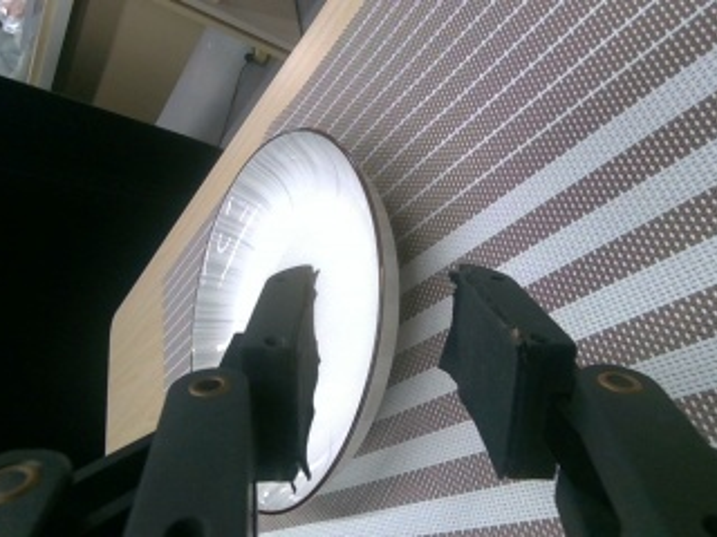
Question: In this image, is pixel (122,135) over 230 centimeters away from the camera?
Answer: No.

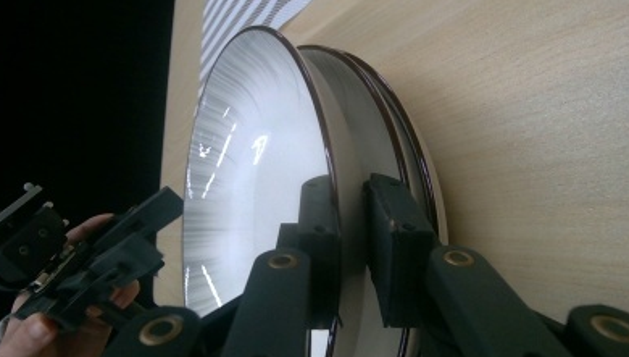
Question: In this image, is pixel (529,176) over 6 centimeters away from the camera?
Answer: Yes.

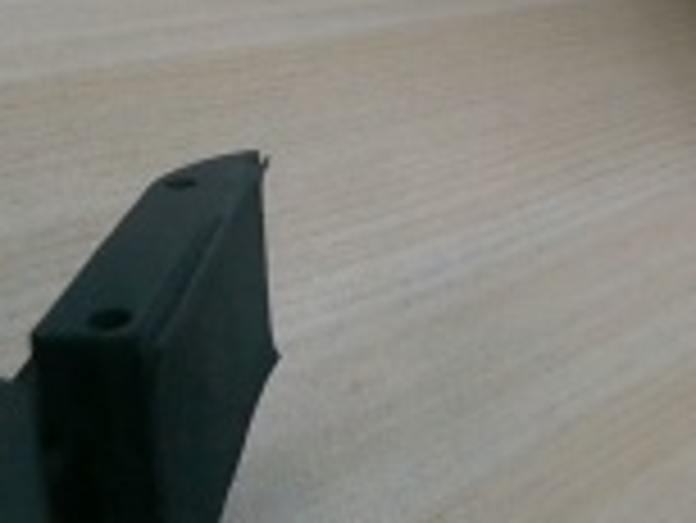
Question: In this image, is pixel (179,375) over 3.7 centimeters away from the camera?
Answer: Yes.

